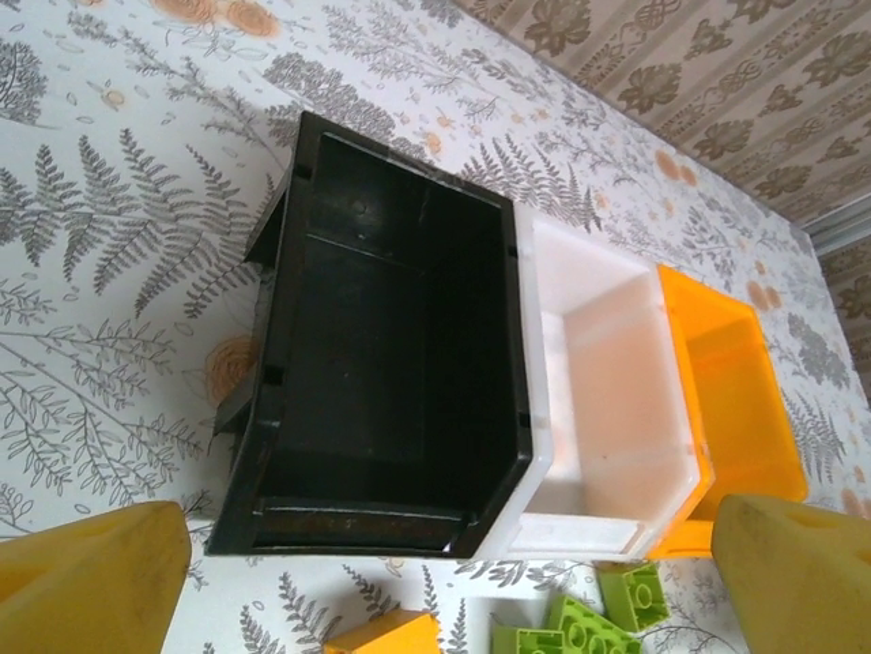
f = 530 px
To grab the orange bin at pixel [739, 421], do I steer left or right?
Right.
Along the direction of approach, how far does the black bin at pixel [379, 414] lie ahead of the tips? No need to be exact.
17 centimeters.
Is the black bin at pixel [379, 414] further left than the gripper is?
Yep.
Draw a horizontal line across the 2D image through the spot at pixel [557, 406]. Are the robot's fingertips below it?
Yep.
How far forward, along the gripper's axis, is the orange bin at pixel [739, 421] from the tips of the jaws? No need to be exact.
27 centimeters.
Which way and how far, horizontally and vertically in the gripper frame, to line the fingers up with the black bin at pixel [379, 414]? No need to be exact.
Left: 4 centimeters / down: 9 centimeters.
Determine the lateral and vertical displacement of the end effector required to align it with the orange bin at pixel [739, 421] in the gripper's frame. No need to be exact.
Right: 23 centimeters / down: 17 centimeters.
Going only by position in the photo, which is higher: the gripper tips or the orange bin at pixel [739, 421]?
The orange bin at pixel [739, 421].
